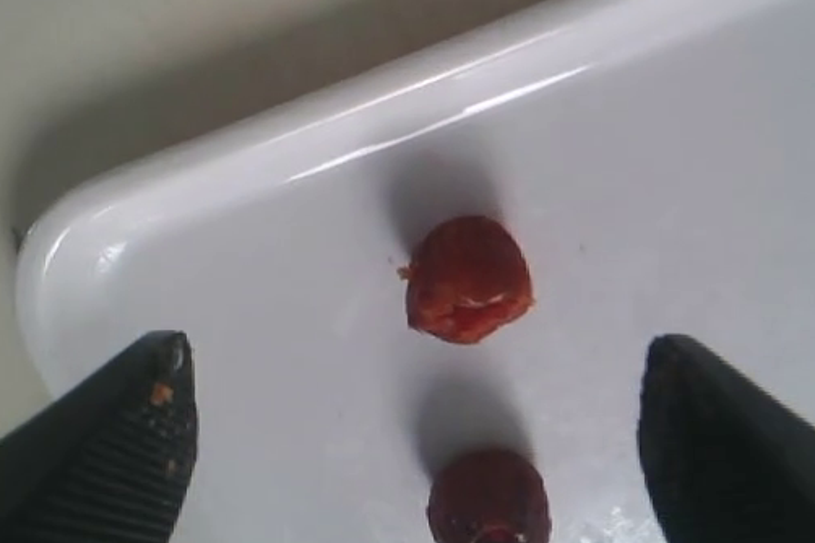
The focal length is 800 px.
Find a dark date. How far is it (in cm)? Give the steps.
Position in the image: (489, 514)
Edge pixels: (432, 531), (546, 498)
Size in pixels = sqrt((546 - 432)^2 + (531 - 498)^2) = 119 px
Actual size: about 2.7 cm
Depth = focal length * actual size / size in pixels = 800 * 2.7 / 119 = 18.2 cm
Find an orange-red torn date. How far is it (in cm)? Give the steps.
Position in the image: (466, 277)
Edge pixels: (408, 313), (518, 248)
Size in pixels = sqrt((518 - 408)^2 + (313 - 248)^2) = 128 px
Actual size: about 2.7 cm
Depth = focal length * actual size / size in pixels = 800 * 2.7 / 128 = 16.9 cm
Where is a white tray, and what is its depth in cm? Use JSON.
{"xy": [746, 72], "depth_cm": 17.1}
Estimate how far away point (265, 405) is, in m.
0.19
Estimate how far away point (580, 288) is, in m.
0.18
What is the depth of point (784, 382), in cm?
18.9
